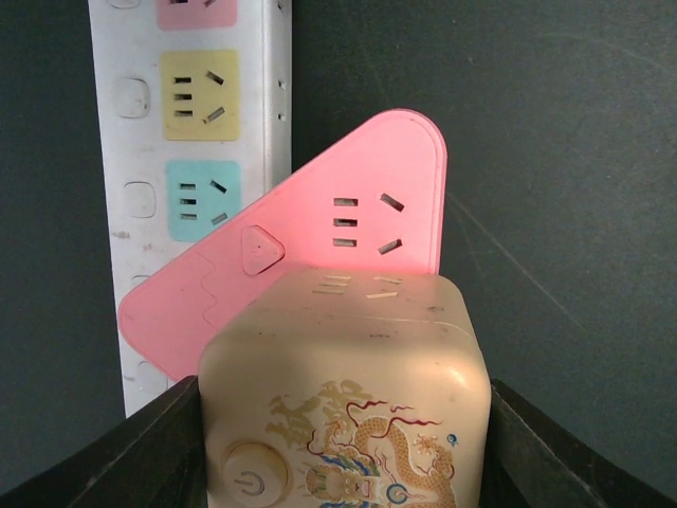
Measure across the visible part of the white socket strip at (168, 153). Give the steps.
Real size: about 8.0 cm
Edge pixels: (103, 153), (290, 153)
Size in pixels = 290 - 103 = 187 px
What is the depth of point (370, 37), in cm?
17.3
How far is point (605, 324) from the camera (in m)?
0.17
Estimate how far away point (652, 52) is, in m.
0.15
